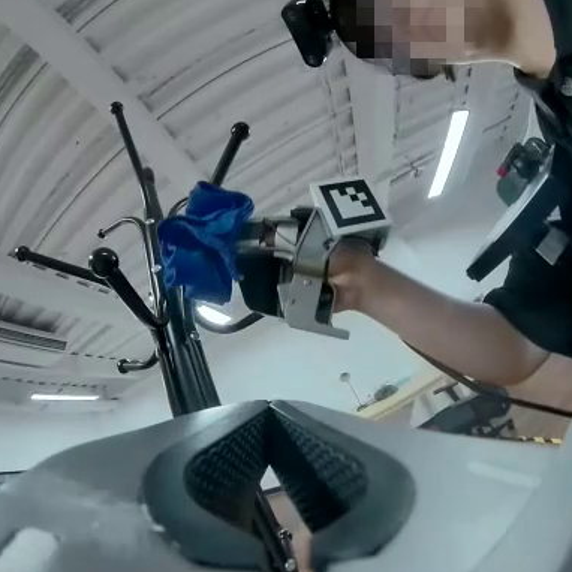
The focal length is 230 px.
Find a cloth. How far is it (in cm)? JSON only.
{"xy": [202, 240], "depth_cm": 20.3}
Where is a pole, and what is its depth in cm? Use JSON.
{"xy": [187, 361], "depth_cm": 21.0}
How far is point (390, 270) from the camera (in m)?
0.205
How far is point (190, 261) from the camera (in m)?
0.202
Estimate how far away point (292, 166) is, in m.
2.054
